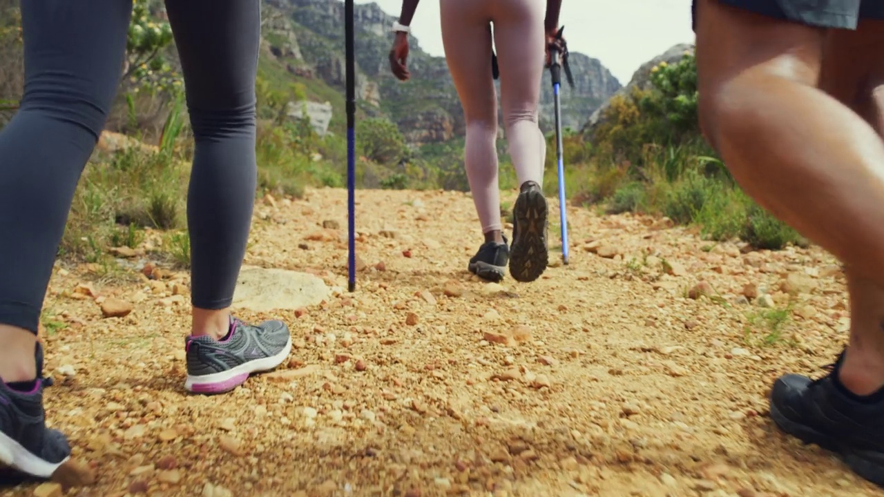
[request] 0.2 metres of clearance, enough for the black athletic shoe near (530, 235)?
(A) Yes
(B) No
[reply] A
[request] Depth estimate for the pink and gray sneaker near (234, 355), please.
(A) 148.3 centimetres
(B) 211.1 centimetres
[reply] A
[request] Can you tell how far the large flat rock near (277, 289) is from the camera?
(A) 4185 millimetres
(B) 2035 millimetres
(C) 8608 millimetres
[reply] B
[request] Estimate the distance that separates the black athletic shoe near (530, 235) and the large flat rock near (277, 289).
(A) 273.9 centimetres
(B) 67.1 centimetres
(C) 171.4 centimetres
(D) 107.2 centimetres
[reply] B
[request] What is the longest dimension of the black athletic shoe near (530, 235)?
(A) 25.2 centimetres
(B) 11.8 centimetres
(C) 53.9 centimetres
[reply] A
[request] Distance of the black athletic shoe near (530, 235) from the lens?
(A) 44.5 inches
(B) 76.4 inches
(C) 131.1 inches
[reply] B
